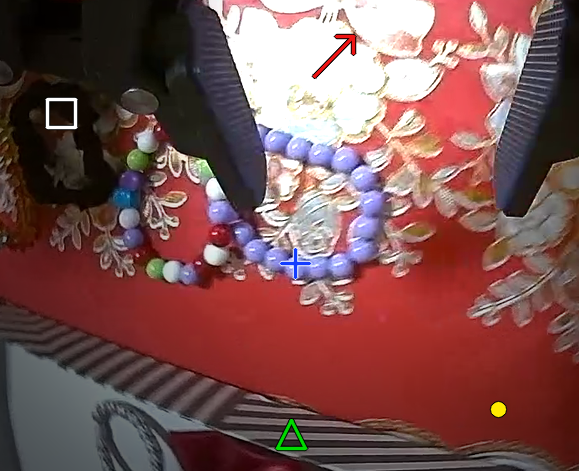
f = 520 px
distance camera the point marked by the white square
Around 8.6 inches.
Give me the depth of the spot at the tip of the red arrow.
7.2 inches, roughly.
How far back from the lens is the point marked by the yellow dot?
About 7.4 inches from the camera.
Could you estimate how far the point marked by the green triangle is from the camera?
Roughly 7.6 inches from the viewpoint.
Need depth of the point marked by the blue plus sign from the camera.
The point marked by the blue plus sign sits about 7.9 inches away.
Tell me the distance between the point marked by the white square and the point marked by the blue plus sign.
It comes to 5.2 inches.
